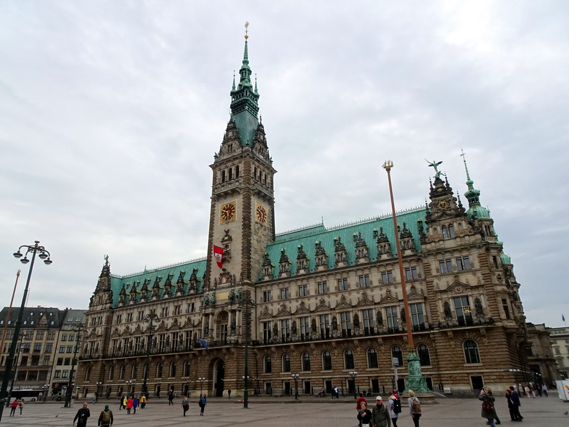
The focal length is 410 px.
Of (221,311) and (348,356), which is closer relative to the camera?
(348,356)

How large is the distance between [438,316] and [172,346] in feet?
159

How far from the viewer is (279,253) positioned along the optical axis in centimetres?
7238

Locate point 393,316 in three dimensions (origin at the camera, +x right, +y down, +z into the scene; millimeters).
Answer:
(14496, 13754, 54875)

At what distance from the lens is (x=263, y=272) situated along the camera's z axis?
69438 mm

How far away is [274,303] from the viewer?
66.1 meters

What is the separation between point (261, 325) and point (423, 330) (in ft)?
85.1

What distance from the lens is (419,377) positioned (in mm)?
33375

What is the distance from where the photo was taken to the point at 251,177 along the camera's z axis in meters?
75.8

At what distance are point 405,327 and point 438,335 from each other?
173 inches

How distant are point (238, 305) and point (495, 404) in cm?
3992

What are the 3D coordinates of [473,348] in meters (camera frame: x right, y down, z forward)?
(21.90, 15.71, 47.75)

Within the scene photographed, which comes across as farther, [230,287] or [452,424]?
[230,287]

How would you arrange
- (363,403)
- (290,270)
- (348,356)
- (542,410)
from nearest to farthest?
(363,403) < (542,410) < (348,356) < (290,270)

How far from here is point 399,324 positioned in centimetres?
5372

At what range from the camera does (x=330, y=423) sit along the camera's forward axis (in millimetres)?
24188

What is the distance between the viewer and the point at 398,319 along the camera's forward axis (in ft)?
178

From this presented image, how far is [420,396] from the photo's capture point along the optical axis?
33812mm

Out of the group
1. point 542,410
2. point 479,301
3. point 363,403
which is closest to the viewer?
point 363,403

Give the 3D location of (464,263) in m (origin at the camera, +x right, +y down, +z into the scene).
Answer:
(22.32, 6.16, 50.91)

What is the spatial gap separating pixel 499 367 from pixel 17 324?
4569cm

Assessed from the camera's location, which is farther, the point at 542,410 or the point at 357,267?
the point at 357,267

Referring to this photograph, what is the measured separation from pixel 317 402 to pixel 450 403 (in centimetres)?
1537
